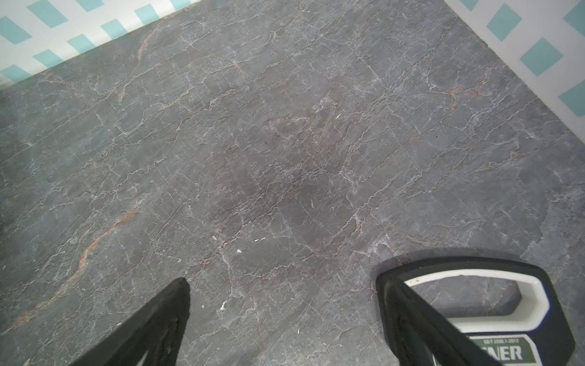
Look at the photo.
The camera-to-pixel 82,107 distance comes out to 289 mm.
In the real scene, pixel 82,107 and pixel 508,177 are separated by 520 mm, point to point.
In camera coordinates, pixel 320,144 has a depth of 229 mm.
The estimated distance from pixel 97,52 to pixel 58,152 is 159 mm.
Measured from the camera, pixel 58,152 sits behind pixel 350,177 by 56 mm.
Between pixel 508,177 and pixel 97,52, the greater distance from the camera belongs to pixel 97,52.
